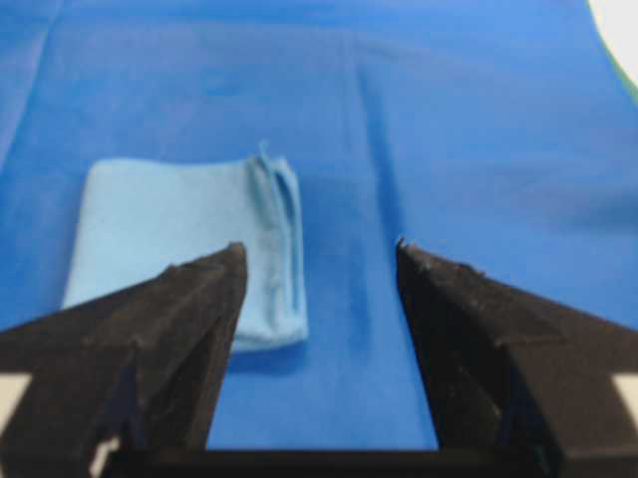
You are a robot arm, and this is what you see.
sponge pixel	not in view
